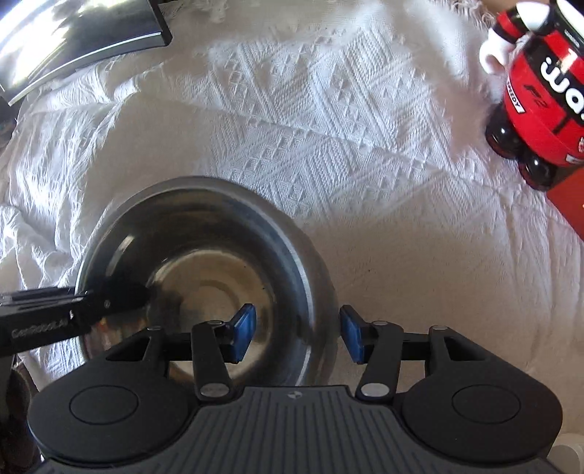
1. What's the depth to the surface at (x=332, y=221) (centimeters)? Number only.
20.4
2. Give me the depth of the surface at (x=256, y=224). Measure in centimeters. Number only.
14.0
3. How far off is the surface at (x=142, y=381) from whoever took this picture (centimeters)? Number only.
5.5
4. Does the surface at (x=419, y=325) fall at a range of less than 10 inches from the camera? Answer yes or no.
Yes.
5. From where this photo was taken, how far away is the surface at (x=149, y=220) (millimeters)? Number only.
148
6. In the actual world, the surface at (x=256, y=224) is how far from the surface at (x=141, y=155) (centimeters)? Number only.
17.6
